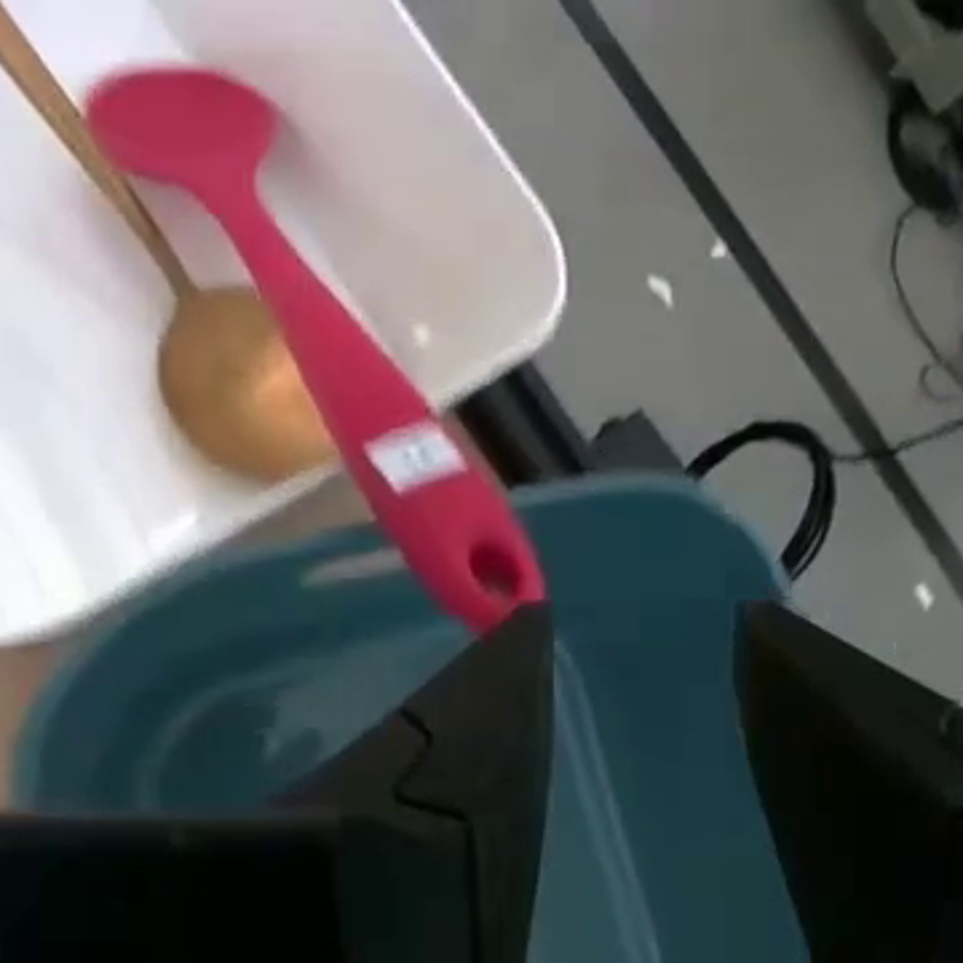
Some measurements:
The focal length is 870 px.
Swiping the gold spoon near (220, 362) toward the gripper: left or right, from the camera's view?
right
If the teal tub near (314, 667) were pushed directly toward the centre of the photo, which way would it move in the image, right or left?
right
To move the gold spoon near (220, 362) off the picture by the shortest route, should it be slid left or right?
left
